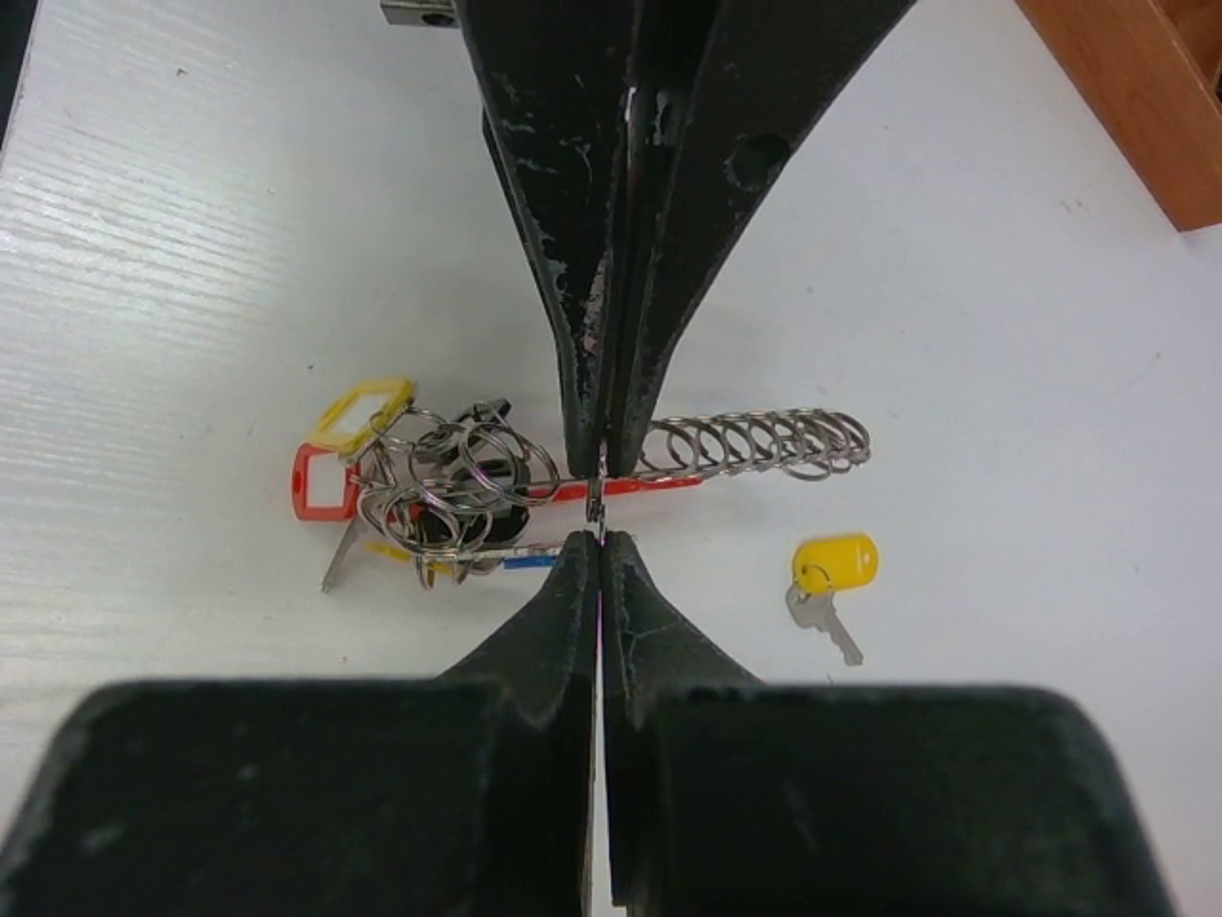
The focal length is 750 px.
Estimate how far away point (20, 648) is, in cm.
18.6
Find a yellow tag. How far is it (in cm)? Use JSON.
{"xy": [829, 564], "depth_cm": 31.0}
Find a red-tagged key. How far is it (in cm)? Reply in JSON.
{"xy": [325, 486], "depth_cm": 20.9}
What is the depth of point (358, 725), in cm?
3.2
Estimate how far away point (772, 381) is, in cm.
30.4
